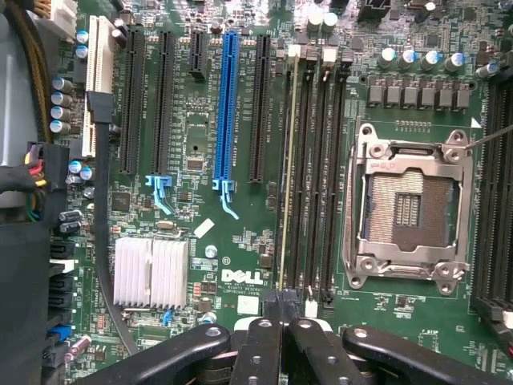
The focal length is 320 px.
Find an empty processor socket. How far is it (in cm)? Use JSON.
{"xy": [408, 209], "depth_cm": 19.6}
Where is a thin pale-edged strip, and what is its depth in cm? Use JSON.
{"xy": [285, 160], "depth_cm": 19.8}
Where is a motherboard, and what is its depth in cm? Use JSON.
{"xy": [240, 240], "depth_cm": 20.3}
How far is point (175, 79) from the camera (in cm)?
20.3
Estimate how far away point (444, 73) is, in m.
0.195
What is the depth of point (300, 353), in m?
0.093
